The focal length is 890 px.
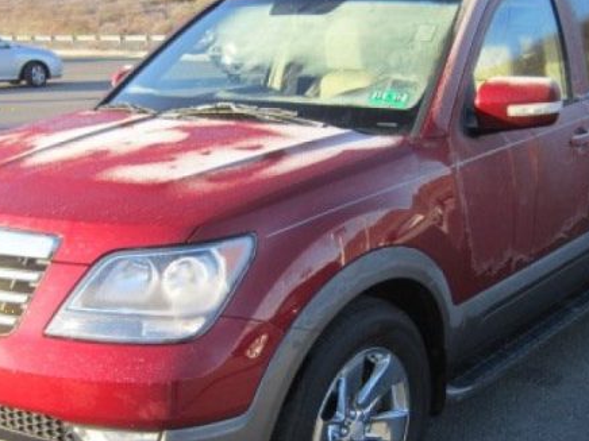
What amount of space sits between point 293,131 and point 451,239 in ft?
2.29

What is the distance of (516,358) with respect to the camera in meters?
3.68

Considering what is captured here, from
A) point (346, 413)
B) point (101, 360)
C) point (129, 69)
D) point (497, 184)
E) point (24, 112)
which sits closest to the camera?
point (101, 360)

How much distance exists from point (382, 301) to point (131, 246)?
0.94 m

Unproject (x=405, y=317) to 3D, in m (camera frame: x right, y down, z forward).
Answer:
(0.38, 0.33, 3.06)

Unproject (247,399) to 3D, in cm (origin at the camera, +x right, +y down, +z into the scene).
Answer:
(-13, 50, 248)

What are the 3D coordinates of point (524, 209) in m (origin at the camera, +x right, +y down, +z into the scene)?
(0.94, -0.04, 3.69)

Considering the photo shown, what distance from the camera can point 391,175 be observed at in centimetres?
301

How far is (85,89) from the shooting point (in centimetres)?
2044

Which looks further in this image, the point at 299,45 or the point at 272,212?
the point at 299,45

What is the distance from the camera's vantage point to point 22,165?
2.97m

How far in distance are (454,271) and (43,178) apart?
4.89 ft

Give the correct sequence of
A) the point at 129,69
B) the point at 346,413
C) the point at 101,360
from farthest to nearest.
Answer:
1. the point at 129,69
2. the point at 346,413
3. the point at 101,360

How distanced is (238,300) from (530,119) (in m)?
1.46

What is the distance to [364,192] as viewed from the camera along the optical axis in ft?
9.51

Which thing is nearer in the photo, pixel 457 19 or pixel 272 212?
pixel 272 212

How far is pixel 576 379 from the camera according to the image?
4320 mm

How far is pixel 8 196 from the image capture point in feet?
8.85

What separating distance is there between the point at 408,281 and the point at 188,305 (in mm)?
945

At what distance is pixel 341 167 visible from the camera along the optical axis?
9.52 feet

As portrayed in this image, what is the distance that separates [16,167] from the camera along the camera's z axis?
294 centimetres

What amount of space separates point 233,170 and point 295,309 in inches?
20.9

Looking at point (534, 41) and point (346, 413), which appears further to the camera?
point (534, 41)
